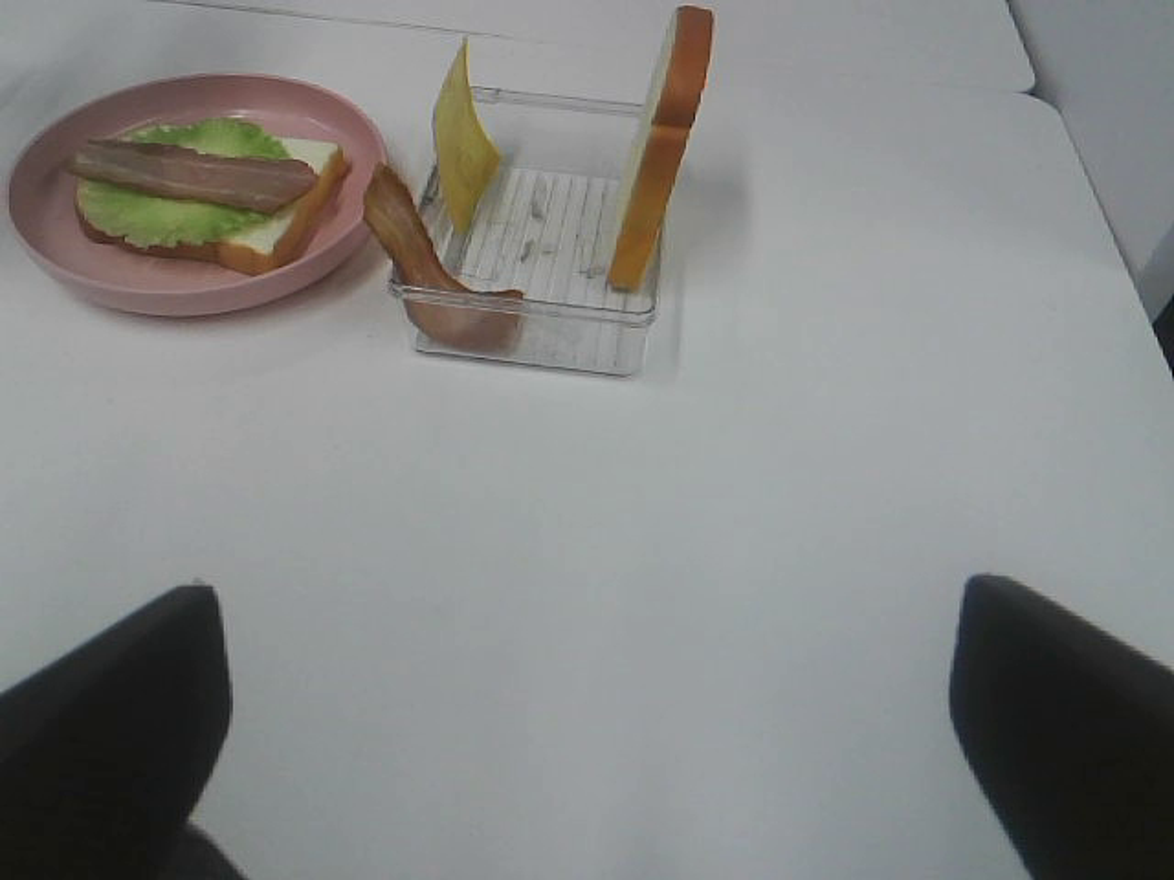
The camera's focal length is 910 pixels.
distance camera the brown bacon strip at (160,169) 51.8 cm.
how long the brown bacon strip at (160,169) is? 13.0 cm.
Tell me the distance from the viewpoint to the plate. 49.5 cm.
